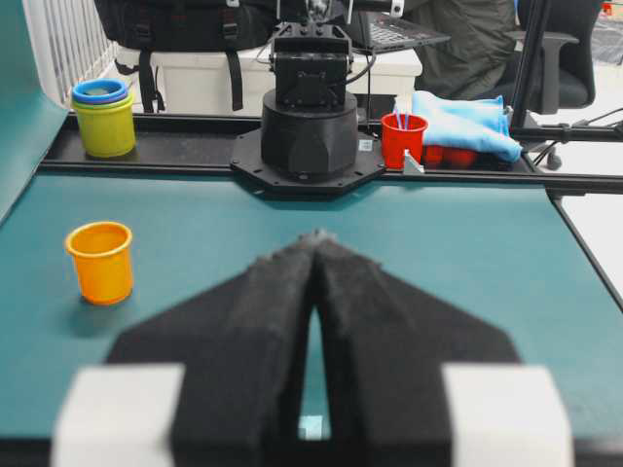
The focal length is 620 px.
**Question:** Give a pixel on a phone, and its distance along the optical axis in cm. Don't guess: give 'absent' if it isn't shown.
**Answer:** absent

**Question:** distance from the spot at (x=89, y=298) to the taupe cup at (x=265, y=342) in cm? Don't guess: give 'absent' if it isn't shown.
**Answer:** absent

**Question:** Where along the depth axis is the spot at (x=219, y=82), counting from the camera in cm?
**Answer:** 145.9

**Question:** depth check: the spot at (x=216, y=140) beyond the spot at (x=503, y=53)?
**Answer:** No.

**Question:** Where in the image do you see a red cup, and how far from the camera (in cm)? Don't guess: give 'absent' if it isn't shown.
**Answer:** (x=404, y=139), 82.6 cm

